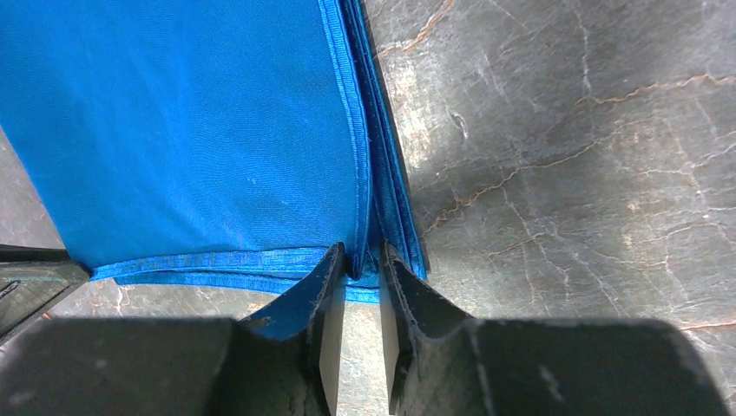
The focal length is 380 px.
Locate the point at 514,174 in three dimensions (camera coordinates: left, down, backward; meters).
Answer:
(-0.049, -0.011, -0.123)

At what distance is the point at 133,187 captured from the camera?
222 mm

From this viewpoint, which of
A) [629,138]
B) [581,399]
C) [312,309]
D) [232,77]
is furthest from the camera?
[232,77]

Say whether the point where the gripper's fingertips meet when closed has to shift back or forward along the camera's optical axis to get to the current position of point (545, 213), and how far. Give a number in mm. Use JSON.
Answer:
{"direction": "back", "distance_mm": 26}

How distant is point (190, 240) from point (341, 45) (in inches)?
5.98

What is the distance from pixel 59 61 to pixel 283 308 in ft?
0.719

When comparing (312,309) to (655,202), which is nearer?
(312,309)

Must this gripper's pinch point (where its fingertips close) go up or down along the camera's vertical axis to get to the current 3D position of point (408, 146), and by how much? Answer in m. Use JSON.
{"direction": "up", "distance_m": 0.039}

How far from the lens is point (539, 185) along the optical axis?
12.0 centimetres

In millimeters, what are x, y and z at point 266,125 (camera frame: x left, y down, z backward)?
(43, -36, -160)

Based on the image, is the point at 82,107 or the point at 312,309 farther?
the point at 82,107

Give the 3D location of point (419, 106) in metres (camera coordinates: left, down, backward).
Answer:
(-0.018, -0.035, -0.127)

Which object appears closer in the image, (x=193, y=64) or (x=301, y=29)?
(x=301, y=29)

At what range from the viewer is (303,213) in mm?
172

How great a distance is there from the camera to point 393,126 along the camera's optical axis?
13.4cm

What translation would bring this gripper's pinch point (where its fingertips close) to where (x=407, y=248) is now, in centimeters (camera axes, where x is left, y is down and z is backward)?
(-1.8, -0.1, -0.2)

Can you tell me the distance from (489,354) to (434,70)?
105 millimetres

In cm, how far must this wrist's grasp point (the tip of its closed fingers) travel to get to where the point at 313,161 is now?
4.3

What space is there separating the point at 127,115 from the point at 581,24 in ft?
0.690

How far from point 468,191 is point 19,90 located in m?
0.272

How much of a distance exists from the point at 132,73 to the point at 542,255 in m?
0.203

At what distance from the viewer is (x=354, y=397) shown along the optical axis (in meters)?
0.220

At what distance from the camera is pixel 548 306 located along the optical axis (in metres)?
0.138

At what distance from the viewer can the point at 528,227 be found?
0.420 ft

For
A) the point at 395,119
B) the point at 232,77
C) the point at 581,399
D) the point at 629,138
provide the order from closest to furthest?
the point at 581,399
the point at 629,138
the point at 395,119
the point at 232,77

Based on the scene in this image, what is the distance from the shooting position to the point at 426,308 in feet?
0.273

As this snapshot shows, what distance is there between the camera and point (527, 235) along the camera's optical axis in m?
0.130
